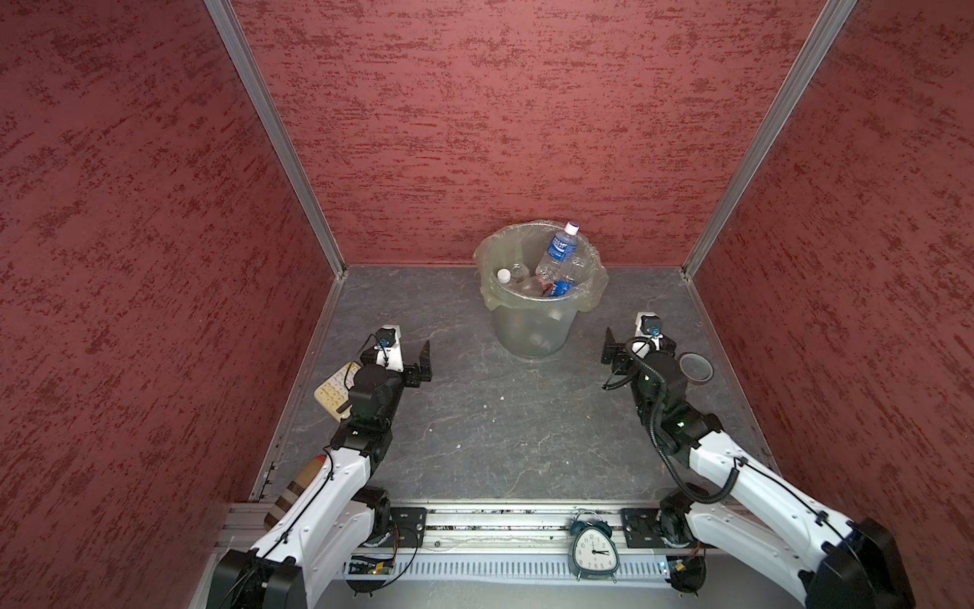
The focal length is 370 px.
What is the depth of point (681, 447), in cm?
58.1
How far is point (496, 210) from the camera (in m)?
1.09
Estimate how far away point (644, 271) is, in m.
1.23
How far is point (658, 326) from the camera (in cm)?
66.1
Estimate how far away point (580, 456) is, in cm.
85.6
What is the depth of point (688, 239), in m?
1.18
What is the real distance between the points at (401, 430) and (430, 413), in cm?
7.9
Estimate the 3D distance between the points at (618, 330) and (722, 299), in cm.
33.2
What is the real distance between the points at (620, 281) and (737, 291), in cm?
32.4
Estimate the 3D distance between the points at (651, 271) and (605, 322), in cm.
28.2
